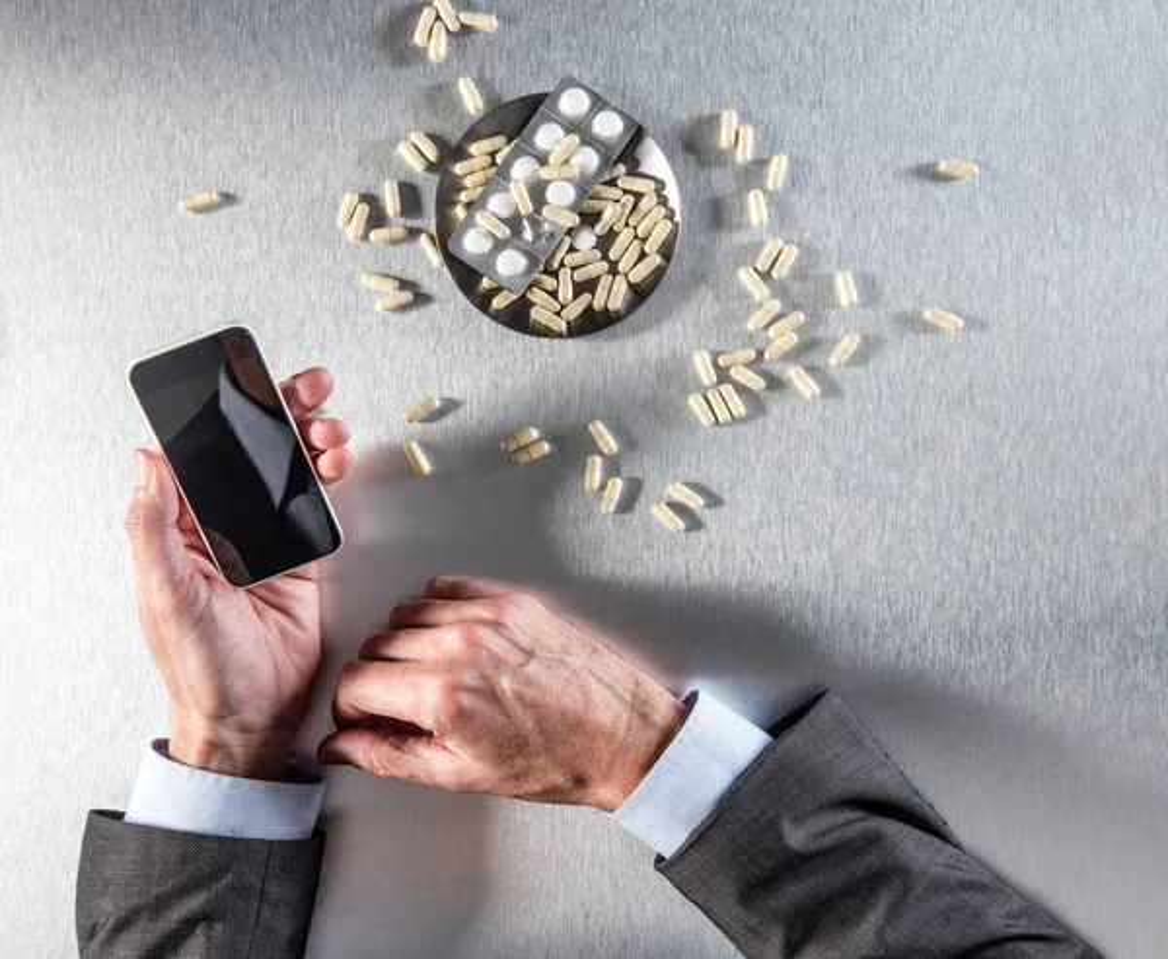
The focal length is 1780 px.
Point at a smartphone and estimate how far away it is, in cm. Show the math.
Pixel: (236, 456)
Edges: (180, 345), (292, 568)
Span in pixels = √((292 - 180)² + (568 - 345)²) = 250 px
True span ≈ 12.8 cm
Distance = focal length · true span / span in pixels = 1780 · 12.8 / 250 = 91.1 cm
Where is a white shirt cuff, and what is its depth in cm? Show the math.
Pixel: (222, 800)
Edges: (133, 792), (318, 812)
Span in pixels = √((318 - 133)² + (812 - 792)²) = 186 px
True span ≈ 9.8 cm
Distance = focal length · true span / span in pixels = 1780 · 9.8 / 186 = 93.8 cm
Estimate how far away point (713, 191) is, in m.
0.98
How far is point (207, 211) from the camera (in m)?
0.97
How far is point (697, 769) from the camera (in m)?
0.93
